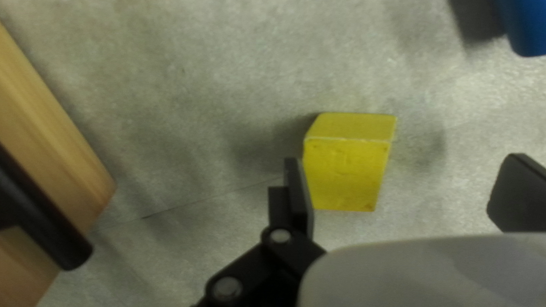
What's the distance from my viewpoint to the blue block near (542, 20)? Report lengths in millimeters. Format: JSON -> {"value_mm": 119}
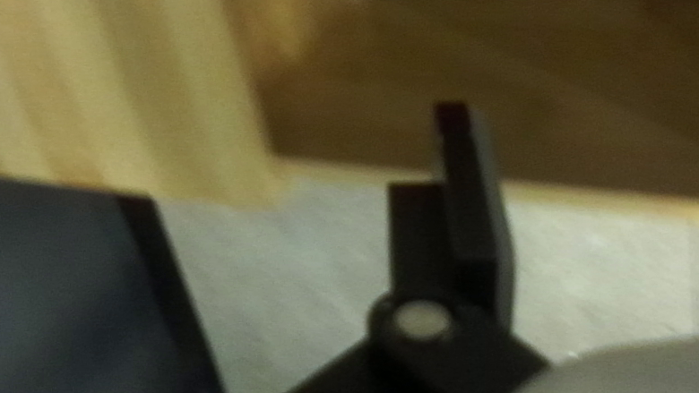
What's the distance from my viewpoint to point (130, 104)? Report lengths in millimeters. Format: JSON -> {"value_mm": 268}
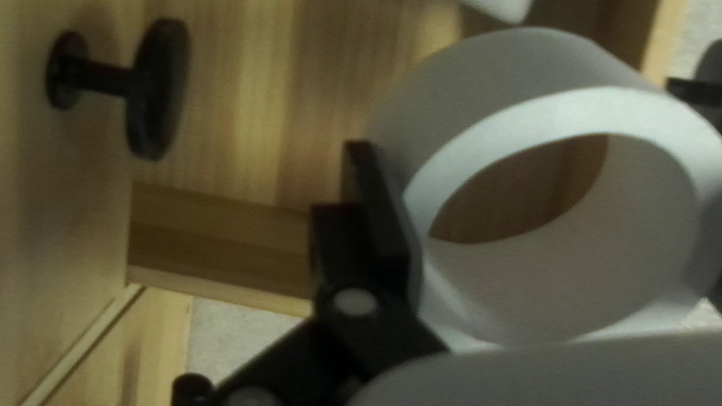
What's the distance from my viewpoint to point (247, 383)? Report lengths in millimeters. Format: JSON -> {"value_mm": 105}
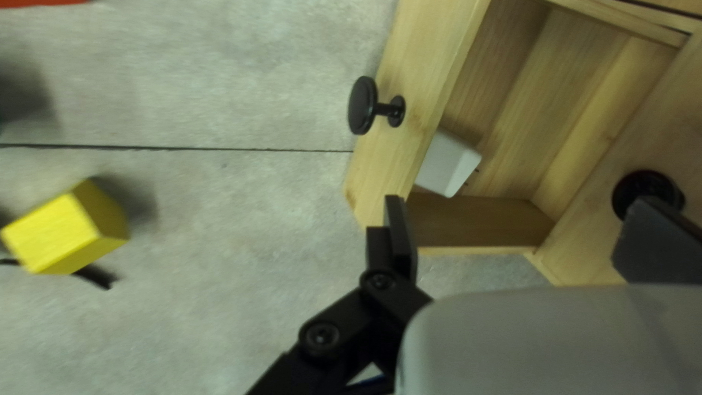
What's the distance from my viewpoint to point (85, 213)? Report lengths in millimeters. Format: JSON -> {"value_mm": 198}
